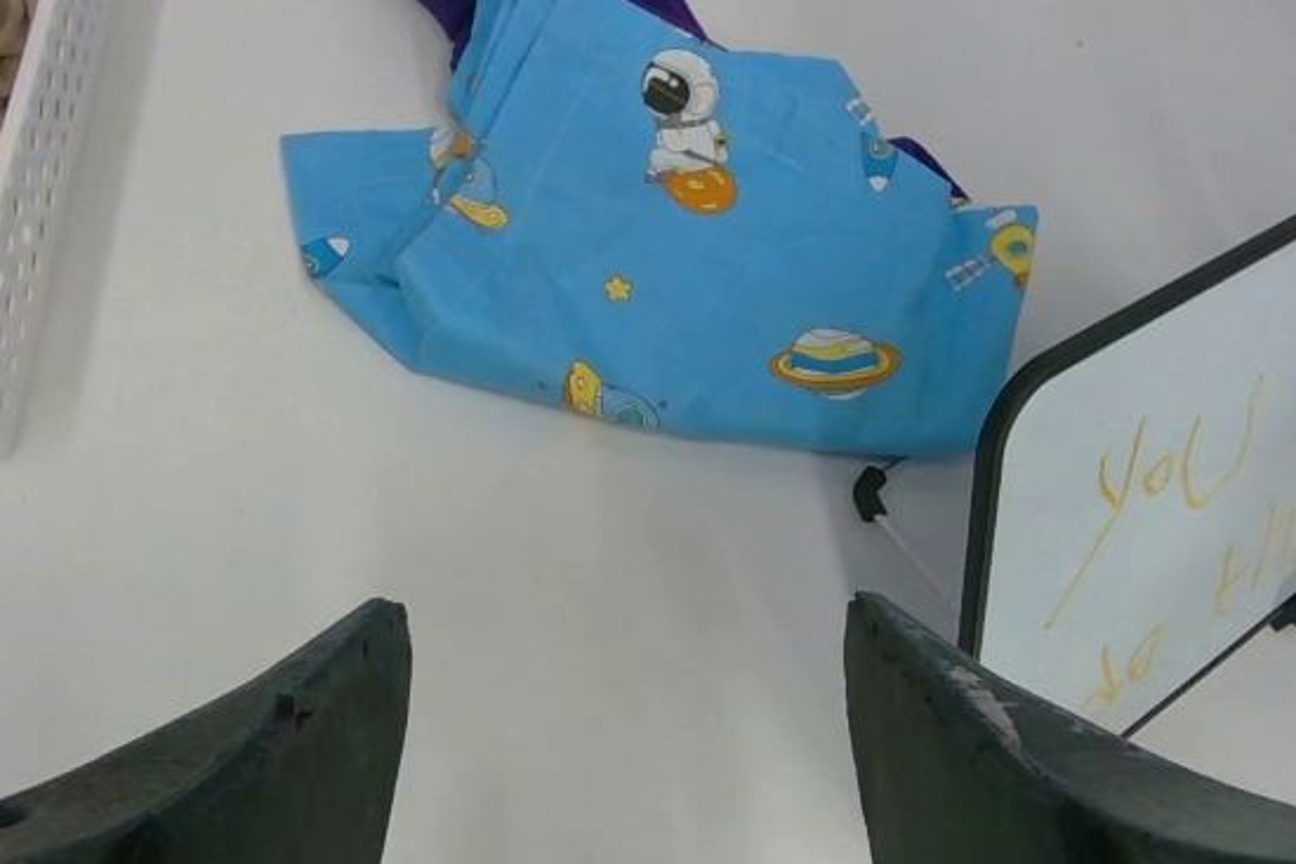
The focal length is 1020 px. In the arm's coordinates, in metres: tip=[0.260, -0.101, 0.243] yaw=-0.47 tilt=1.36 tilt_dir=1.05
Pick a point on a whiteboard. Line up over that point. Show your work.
Whiteboard: pixel (1193, 453)
Going straight down, the gripper lands at: (473, 845)
Offset right in the image ≈ 0.206 m
Offset up in the image ≈ 0.105 m
Image right, in the arm's axes = (cos(yaw), sin(yaw)) = (cos(-0.47), sin(-0.47)) = (0.892, -0.453)
Image up, in the arm's axes = (-sin(yaw), cos(yaw)) = (0.453, 0.892)
Move = offset right × image right + offset up × image up = 0.206 × (0.892, -0.453) + 0.105 × (0.453, 0.892) = (0.231, 0.000) m
New position = tip + move = (0.260, -0.101) + (0.231, 0.000) = (0.491, -0.101) m
Length of the move = √(0.231² + 0.000²) = 0.231 m
Already lined up (within 0.02 m)? 0.231 ≥ 0.02, so no
